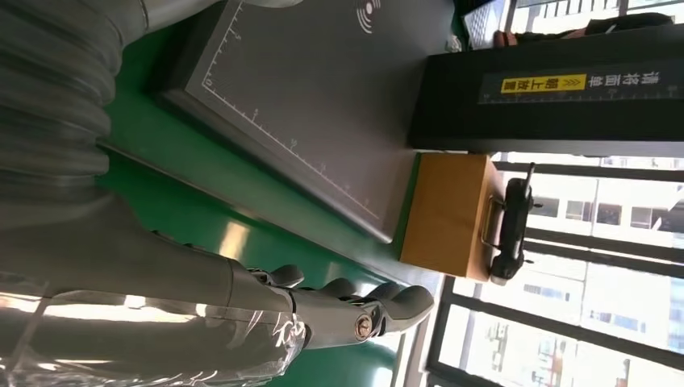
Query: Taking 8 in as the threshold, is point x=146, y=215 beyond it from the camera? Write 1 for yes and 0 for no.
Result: 1
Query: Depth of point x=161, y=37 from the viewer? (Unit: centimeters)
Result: 23 cm
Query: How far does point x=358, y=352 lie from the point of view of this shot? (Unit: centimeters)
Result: 54 cm
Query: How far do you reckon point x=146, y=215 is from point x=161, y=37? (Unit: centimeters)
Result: 12 cm
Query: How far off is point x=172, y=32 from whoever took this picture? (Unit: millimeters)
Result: 238 mm
